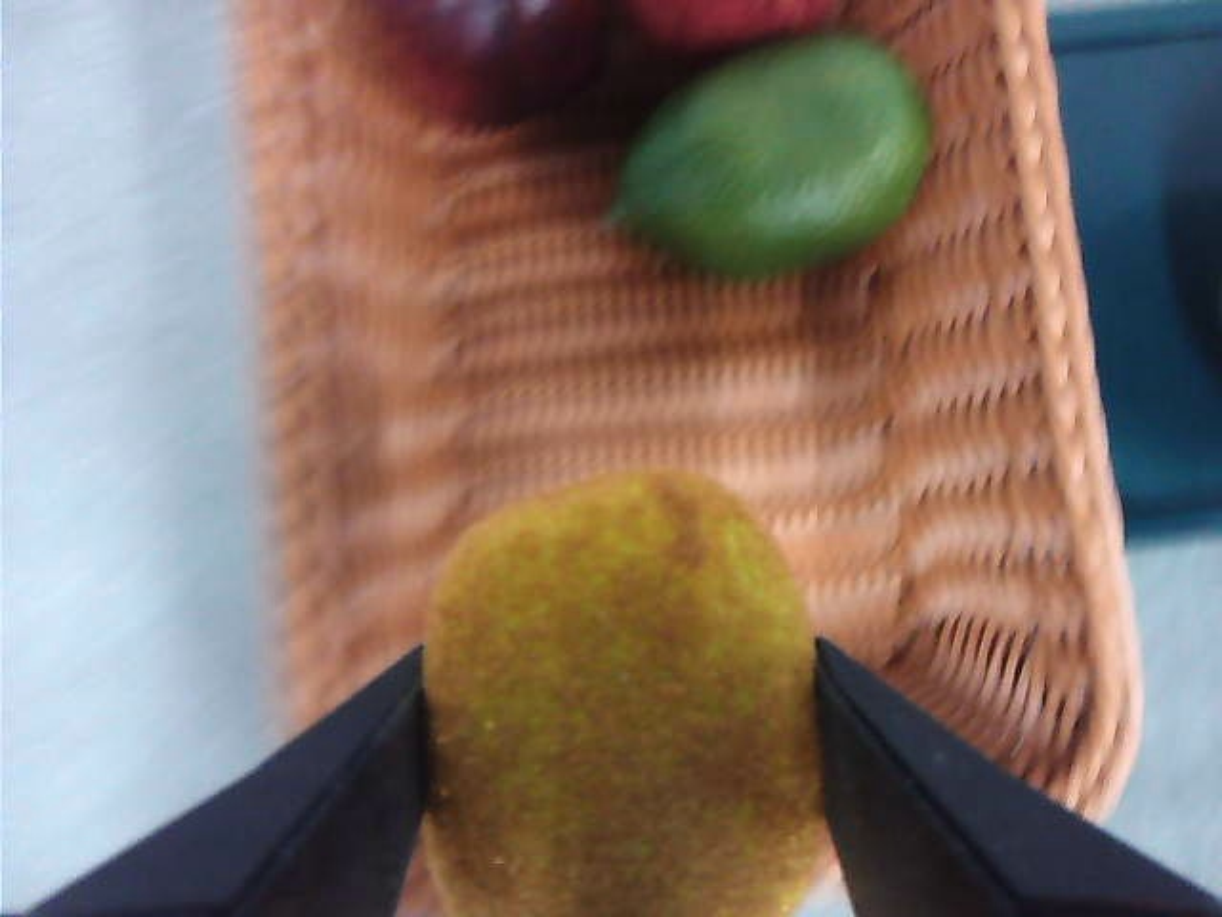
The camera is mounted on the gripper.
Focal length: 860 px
Question: Give the depth of the orange-brown fruit at (625,694) relative to the camera. I need it in centimeters.
Answer: 10.2 cm from the camera.

Question: Give the depth of the green fruit at (778,155) relative to the camera. I need it in centimeters.
Answer: 21.9 cm from the camera.

Question: Give the depth of the dark purple fruit at (493,42) relative to the camera. I need it in centimeters.
Answer: 22.5 cm from the camera.

Question: The length of the green fruit at (778,155) is what (centimeters)?
Answer: close to 8.3 cm

Question: is the green fruit at (778,155) over 12 cm wide
Answer: Nope

